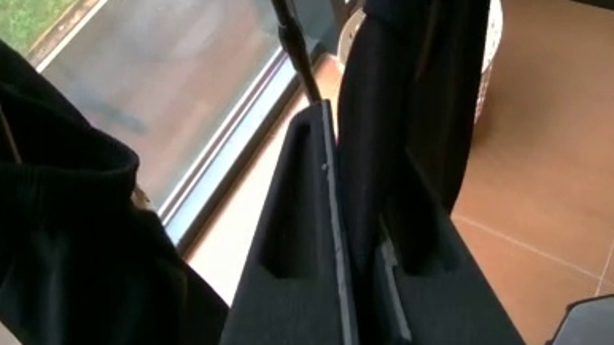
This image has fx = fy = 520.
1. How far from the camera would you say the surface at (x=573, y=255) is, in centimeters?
128.8 centimeters
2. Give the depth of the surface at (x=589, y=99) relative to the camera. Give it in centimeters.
148.8 centimeters
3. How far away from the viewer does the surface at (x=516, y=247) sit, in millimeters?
1331 millimeters
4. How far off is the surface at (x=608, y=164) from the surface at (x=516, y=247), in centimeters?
34.9 centimeters
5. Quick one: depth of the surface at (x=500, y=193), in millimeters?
1409 millimeters
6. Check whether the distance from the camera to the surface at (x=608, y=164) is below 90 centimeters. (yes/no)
no
